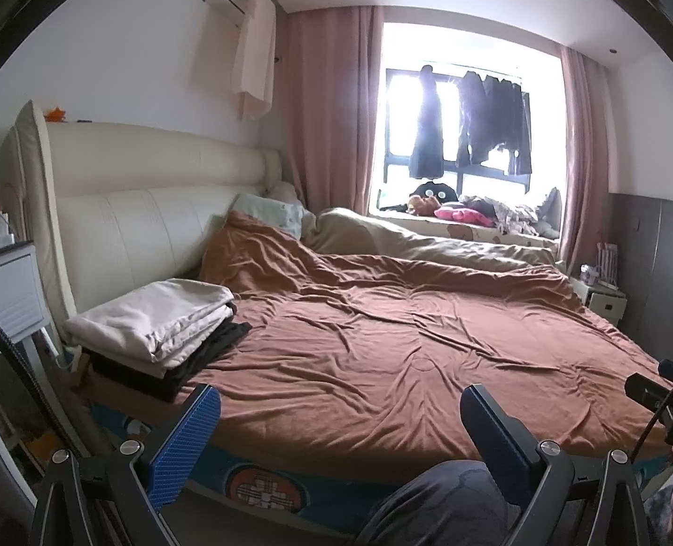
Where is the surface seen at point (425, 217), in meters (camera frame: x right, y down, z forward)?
(0.633, -0.404, 1.971)

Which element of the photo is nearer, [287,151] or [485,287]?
[485,287]

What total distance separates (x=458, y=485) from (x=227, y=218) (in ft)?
4.25

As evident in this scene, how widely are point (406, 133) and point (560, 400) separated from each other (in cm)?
242.9

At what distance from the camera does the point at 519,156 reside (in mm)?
1869

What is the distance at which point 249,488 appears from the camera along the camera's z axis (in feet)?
1.32

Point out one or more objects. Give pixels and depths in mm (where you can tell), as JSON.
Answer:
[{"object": "headboard", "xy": [148, 201], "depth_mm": 859}, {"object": "window sill", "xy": [428, 226]}, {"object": "brown cover", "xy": [383, 342], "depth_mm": 668}]

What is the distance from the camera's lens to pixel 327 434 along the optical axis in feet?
1.23

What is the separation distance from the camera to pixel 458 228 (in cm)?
184.1

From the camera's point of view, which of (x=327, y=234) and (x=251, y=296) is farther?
(x=327, y=234)

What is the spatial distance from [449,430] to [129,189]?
114.6cm

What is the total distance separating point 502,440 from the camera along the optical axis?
6.8 centimetres

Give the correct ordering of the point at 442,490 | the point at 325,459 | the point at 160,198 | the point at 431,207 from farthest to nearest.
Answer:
the point at 431,207, the point at 160,198, the point at 325,459, the point at 442,490

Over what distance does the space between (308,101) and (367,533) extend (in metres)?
2.11

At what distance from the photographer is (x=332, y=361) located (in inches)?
22.49

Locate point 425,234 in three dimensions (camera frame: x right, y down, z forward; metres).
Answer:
(0.595, -0.265, 1.864)

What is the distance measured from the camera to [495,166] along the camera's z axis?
2.13 meters

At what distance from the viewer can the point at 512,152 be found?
1.91 metres
